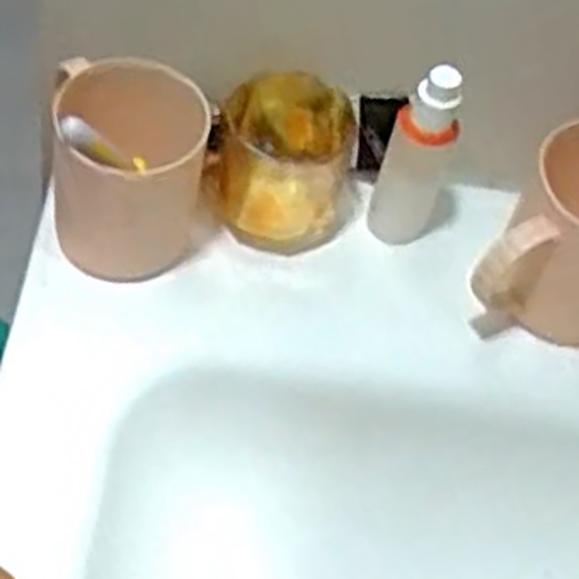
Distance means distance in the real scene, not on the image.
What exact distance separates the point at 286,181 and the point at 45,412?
19.0cm

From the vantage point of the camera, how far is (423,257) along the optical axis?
710 millimetres

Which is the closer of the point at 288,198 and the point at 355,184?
the point at 288,198

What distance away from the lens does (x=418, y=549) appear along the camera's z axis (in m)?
0.702

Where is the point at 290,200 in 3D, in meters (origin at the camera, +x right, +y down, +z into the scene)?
(0.000, -0.053, 0.665)

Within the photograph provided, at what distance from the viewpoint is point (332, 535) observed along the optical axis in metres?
0.693

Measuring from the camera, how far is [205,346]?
0.663 m

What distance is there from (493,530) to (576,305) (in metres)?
0.141

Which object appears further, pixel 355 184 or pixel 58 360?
pixel 355 184

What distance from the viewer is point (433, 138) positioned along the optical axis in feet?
2.194

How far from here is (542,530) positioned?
0.705 metres

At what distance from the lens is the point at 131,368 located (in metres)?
0.653

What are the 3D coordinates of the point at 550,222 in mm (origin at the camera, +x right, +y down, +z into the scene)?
(138, -38, 631)

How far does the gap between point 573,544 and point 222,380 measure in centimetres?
22.5

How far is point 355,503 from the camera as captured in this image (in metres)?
0.695

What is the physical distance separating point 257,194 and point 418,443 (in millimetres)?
175

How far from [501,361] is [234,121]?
0.211m

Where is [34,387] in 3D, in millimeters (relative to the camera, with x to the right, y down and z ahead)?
(-144, 56, 632)

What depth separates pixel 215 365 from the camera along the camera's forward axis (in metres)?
0.663

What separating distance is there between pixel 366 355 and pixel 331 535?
109mm
